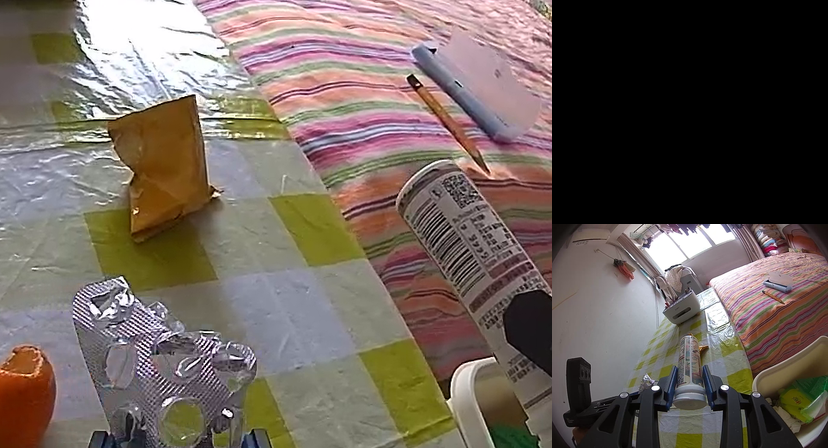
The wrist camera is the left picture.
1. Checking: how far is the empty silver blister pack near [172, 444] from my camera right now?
10.1 cm.
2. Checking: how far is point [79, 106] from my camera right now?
33.3 cm.
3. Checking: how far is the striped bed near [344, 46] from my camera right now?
55.6 cm.
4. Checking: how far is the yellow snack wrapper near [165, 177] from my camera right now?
26.9 cm.
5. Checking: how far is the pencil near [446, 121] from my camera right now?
50.6 cm.
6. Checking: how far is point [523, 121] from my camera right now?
53.8 cm.
